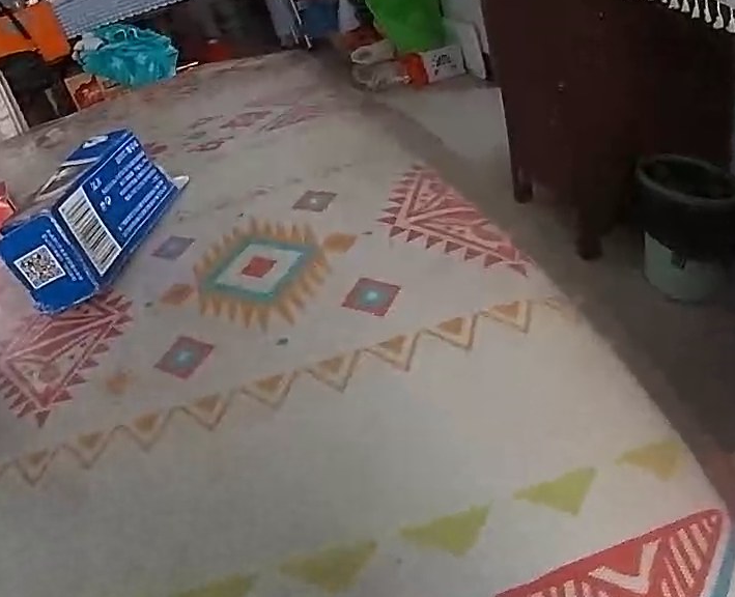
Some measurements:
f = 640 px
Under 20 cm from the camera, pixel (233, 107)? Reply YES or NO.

NO

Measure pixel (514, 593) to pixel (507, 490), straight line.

That's roughly 3 cm.

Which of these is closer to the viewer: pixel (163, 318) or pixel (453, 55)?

pixel (163, 318)

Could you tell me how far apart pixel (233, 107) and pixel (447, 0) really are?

Roughly 273 cm in a straight line.

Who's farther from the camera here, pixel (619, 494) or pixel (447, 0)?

Farther: pixel (447, 0)

